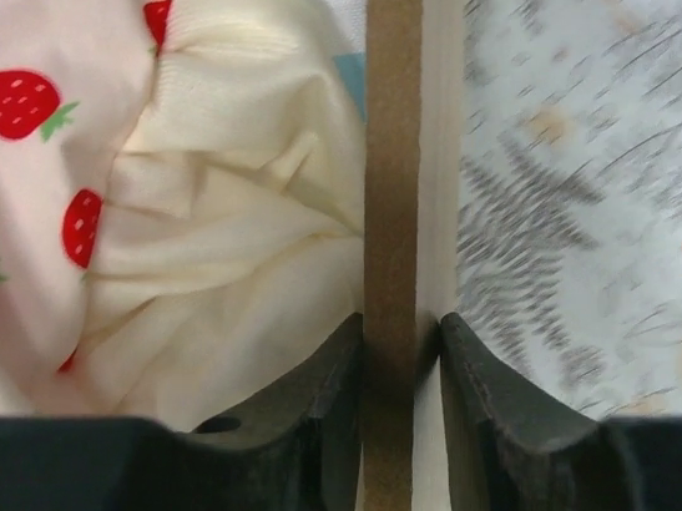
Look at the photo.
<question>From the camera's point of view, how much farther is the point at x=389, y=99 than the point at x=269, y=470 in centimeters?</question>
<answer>6.3</answer>
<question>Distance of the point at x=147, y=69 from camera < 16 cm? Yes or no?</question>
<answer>No.</answer>
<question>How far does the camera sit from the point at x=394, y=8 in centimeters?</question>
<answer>11.2</answer>
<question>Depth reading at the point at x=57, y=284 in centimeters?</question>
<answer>22.2</answer>
